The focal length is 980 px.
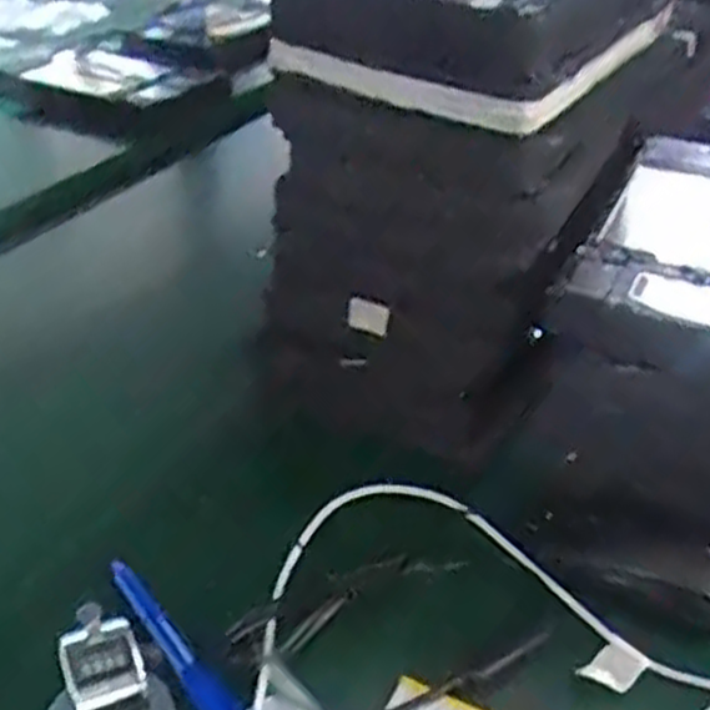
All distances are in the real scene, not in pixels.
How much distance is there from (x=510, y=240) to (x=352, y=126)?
10.2 cm

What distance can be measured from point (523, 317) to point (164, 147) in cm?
73.4

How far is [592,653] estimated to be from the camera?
1.524 ft

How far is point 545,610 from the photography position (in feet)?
1.601

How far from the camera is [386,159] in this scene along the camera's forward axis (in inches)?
20.15

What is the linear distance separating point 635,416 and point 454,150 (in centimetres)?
16.1

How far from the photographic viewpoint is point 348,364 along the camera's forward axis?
1.935 ft

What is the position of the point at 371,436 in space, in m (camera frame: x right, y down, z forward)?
(0.010, 0.050, 0.600)

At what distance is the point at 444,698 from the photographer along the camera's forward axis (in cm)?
44.4

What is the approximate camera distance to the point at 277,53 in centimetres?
51.6

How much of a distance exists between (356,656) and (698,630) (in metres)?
0.172

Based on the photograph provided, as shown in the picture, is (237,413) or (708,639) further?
(237,413)

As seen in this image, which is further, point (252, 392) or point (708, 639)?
point (252, 392)

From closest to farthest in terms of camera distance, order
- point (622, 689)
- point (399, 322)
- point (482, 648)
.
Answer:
1. point (622, 689)
2. point (482, 648)
3. point (399, 322)

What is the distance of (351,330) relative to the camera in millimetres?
579

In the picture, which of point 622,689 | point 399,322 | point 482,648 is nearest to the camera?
point 622,689

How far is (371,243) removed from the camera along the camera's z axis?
0.547 m

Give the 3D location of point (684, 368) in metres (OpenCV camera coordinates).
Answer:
(0.156, 0.006, 0.464)

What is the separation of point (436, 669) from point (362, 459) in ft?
0.485

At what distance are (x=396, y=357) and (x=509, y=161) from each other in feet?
0.471

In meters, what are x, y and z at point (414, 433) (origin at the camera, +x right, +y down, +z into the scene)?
(0.036, 0.047, 0.588)

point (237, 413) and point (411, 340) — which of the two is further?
point (237, 413)

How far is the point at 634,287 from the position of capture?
50.8 cm
